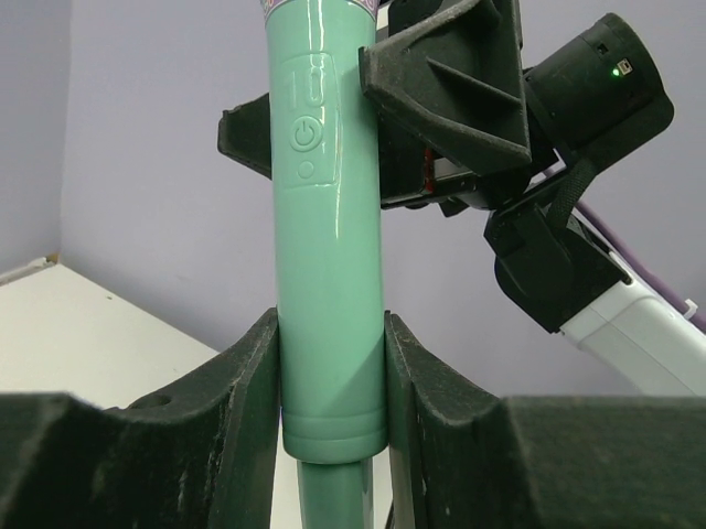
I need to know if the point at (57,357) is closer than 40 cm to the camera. no
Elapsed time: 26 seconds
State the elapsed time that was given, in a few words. 26 seconds
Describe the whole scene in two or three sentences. A glossy, pale green cylindrical object with a power symbol on its side is held upright between dark gripper jaws in the foreground. Behind it, another black gripper on a white robot arm reaches in and closes around its upper part. A white surface and a plain, pale wall fill the background.
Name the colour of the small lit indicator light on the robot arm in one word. Green
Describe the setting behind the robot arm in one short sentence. There is a plain, pale greyish-purple wall with a white surface in front of it.
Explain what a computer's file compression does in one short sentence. It reduces the amount of storage space a file takes up.
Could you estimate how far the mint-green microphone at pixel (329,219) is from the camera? I'd say 12 cm.
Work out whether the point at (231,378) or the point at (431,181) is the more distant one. The more distant is the point at (431,181).
